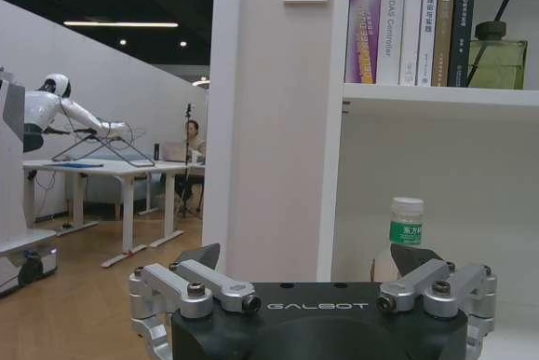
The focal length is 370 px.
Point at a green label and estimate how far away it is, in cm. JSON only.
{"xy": [402, 233], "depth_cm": 46.7}
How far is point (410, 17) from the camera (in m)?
0.488
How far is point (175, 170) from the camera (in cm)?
370.3
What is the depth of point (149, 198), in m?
4.811
